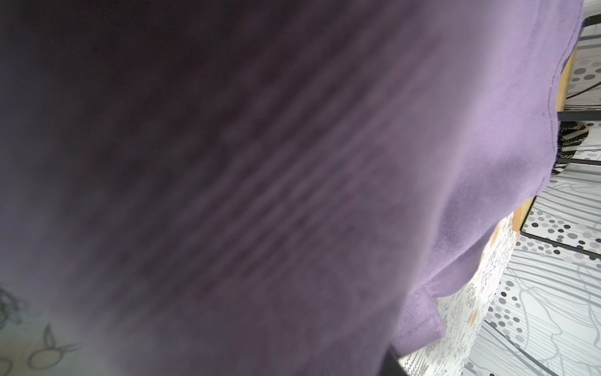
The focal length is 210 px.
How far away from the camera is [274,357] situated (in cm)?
6.9

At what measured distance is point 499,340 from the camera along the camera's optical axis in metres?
0.529

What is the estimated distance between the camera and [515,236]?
0.515 m

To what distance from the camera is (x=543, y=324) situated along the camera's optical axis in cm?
49.9

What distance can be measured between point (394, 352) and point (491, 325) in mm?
607

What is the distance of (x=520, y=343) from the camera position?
507 mm

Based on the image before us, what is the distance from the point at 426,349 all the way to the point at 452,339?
0.139 meters

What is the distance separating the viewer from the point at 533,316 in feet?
1.684

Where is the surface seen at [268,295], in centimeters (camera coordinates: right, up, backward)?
(-1.1, -3.3, -7.0)

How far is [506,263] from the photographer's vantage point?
52.1 centimetres

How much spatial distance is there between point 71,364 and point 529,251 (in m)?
0.859

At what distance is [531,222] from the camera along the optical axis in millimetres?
593

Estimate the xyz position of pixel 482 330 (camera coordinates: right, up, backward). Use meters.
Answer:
(0.477, -0.354, -0.555)

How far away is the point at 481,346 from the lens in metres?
0.542

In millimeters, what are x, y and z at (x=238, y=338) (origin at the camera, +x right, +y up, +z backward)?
(-20, -44, -66)
